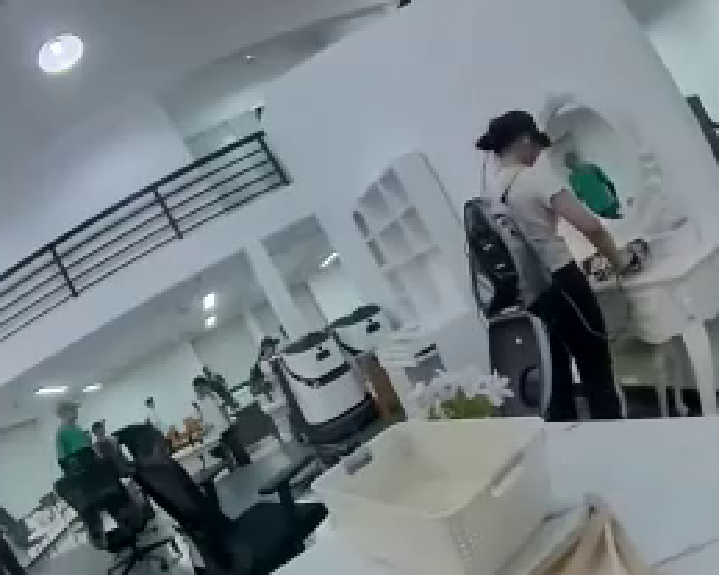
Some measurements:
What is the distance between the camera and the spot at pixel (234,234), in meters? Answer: It's 4.952 m away.
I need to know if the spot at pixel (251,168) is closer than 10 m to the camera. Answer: Yep
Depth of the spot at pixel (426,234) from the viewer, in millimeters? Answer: Roughly 3390 mm.
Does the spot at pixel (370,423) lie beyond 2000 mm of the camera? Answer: Yep
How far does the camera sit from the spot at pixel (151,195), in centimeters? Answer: The spot at pixel (151,195) sits about 472.8 cm away.
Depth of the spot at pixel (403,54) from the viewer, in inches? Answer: About 114.3 in.
